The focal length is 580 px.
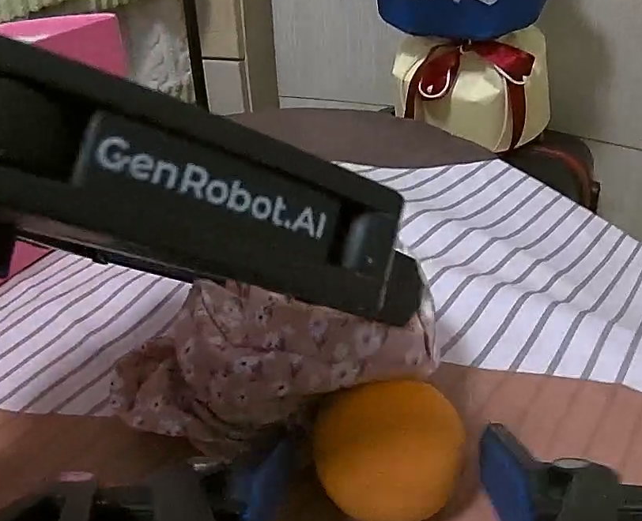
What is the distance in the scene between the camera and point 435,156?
38.1 centimetres

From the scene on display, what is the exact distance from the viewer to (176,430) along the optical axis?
0.162 m

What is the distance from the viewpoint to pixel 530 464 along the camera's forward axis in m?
0.100

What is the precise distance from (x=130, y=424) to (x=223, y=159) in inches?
4.51

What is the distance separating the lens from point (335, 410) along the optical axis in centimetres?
14.7

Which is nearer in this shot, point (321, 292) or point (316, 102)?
point (321, 292)

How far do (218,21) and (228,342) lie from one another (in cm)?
115.5

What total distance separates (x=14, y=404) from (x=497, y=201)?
27.1cm

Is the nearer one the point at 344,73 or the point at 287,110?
the point at 287,110

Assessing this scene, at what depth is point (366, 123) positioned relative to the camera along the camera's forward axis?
0.445m

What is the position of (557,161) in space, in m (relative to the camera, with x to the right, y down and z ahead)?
(0.286, -0.125, 0.676)

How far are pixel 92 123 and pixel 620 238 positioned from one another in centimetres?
35.2

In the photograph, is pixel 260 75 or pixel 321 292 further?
pixel 260 75

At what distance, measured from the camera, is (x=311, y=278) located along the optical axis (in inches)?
3.52

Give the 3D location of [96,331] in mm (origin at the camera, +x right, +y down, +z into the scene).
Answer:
(-95, 28, 234)

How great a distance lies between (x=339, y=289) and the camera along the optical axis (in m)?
0.092

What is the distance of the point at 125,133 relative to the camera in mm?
71

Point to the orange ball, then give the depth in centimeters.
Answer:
(390, 452), 13.6 centimeters
